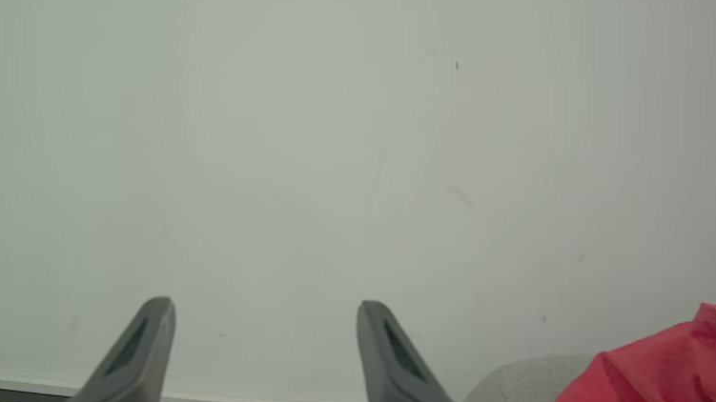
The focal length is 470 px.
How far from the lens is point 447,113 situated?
638 millimetres

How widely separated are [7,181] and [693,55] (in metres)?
0.942

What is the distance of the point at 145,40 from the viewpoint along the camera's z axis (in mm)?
625

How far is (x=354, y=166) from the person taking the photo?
2.152 feet

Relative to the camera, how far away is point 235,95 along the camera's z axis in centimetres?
63.9

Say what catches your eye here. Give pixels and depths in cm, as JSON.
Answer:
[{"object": "seat", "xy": [521, 400], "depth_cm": 40.5}]

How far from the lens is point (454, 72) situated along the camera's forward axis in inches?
24.70

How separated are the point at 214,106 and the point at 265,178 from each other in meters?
0.120

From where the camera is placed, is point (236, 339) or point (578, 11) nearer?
point (578, 11)

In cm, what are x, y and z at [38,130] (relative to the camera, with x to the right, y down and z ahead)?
(-48.0, -11.3, 65.5)

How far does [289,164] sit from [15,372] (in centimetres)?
68.8

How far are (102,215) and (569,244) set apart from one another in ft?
2.225

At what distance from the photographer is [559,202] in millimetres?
660

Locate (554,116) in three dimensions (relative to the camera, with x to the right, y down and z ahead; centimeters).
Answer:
(23.2, -9.8, 63.6)

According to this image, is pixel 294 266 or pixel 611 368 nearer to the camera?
pixel 611 368

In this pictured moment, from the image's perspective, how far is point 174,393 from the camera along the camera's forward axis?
757 millimetres

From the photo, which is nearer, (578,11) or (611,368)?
(611,368)

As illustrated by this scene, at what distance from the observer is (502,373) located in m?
0.454
